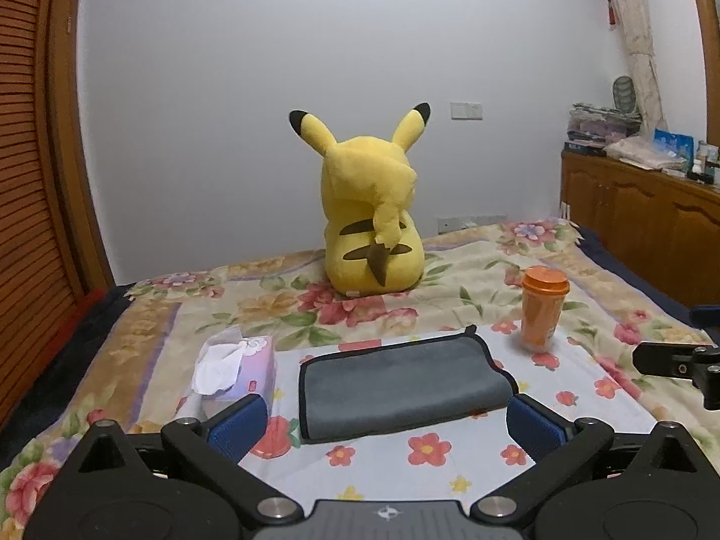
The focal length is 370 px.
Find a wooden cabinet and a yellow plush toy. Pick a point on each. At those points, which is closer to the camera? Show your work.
Wooden cabinet: pixel (687, 225), depth ≈ 109.3 cm
Yellow plush toy: pixel (371, 210), depth ≈ 79.0 cm
Compare the depths: 79.0 < 109.3
Closer to the camera: yellow plush toy
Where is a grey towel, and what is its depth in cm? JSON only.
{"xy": [404, 383], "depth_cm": 53.6}
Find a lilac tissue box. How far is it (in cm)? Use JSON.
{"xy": [239, 368], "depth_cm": 49.8}
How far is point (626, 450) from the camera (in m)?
0.081
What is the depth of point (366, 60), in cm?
145.5
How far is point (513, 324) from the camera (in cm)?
69.3
